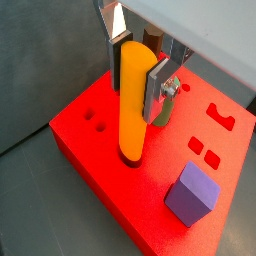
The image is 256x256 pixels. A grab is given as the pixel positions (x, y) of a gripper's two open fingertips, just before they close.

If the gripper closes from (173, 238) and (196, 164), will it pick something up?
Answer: Yes

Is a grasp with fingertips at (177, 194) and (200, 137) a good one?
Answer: No

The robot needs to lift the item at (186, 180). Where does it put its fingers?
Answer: [[160, 166], [217, 240]]

